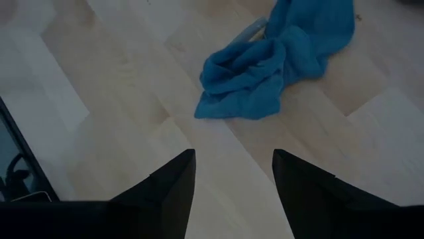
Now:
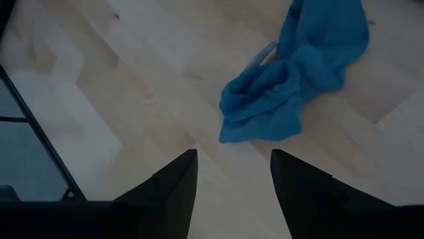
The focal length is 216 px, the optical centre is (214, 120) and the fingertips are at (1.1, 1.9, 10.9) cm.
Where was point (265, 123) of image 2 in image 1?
[243, 100]
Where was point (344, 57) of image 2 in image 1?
[329, 46]
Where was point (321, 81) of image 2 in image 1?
[304, 66]
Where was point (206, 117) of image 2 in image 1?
[183, 90]
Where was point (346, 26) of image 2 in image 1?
[335, 15]
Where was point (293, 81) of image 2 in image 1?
[278, 58]
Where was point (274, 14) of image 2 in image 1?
out of view
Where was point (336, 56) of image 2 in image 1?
[321, 44]
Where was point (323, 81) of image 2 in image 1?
[306, 66]
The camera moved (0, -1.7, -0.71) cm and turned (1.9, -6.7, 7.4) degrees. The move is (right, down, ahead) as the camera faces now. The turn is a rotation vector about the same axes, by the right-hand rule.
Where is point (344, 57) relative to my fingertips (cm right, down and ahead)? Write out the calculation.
Same point in image 1: (329, 46)
Lens distortion: small
Without the rotation = (329, 46) rotated by (-1.9, 6.7, -7.4) degrees = (351, 32)
Parallax in y = 32 - 57 = -25 px
Pixels from centre = 32 - 120 = -88 px
Depth = (focal length · move down - pixels from centre · move ahead) / parallax = (216 · (-1.7) - (-88) · (-0.71)) / (-25) = (-367.2 - 62.48) / (-25) = -429.68 / (-25) = 17.2 cm
Right of the camera ≈ 10.5 cm
Down from the camera ≈ -5.1 cm
Offset = (right, down, depth) - fingertips = (10.5, -5.1, 17.2) - (1.1, 1.9, 10.9) = (9.4, -7.0, 6.3) cm
Would closing now pinch that exact spot? no
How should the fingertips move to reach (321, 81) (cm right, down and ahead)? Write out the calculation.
Same point in image 1: (304, 66)
Lens distortion: small
Without the rotation = (304, 66) rotated by (-1.9, 6.7, -7.4) degrees = (326, 57)
Parallax in y = 57 - 81 = -24 px
Pixels from centre = 57 - 120 = -63 px
Depth = (focal length · move down - pixels from centre · move ahead) / parallax = (216 · (-1.7) - (-63) · (-0.71)) / (-24) = (-367.2 - 44.73) / (-24) = -411.93 / (-24) = 17.2 cm
Right of the camera = (x - centre x) · depth / focal length = (321 - 214) · 17.2 / 216 = 8.5 cm
Down from the camera = (y - centre y) · depth / focal length = (81 - 120) · 17.2 / 216 = -3.1 cm
Offset = (right, down, depth) - fingertips = (8.5, -3.1, 17.2) - (1.1, 1.9, 10.9) = (7.4, -5.0, 6.3) cm
Would closing now pinch that exact spot? no
